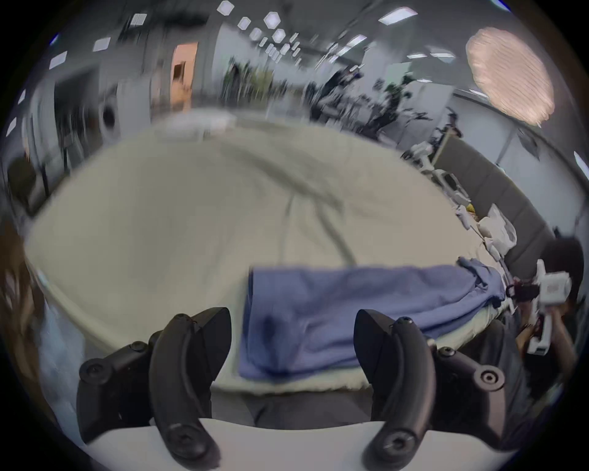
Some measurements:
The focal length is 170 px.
Prompt: Please verify whether the lens is less than 10 inches from the spot at pixel (172, 155).
A) No B) Yes
Response: A)

Prompt: i need the depth for the spot at pixel (214, 195)
A) 6.4 inches B) 11.5 inches
Response: B)

Prompt: Estimate how far from the lens the spot at pixel (370, 223) is.
A) 7.9 inches B) 13.0 inches C) 4.8 inches D) 2.9 inches
Response: B)

Prompt: how far is the spot at pixel (214, 195) from the spot at pixel (383, 251) in real life
A) 6.5 inches B) 3.3 inches C) 12.6 inches D) 1.7 inches
Response: C)

Prompt: Is it the spot at pixel (309, 319) or the spot at pixel (383, 251) that's closer to the camera?
A) the spot at pixel (383, 251) B) the spot at pixel (309, 319)
Response: B)

Prompt: Need the closer of the spot at pixel (430, 134) and the spot at pixel (213, 176) to the camera.
A) the spot at pixel (430, 134) B) the spot at pixel (213, 176)
Response: B)

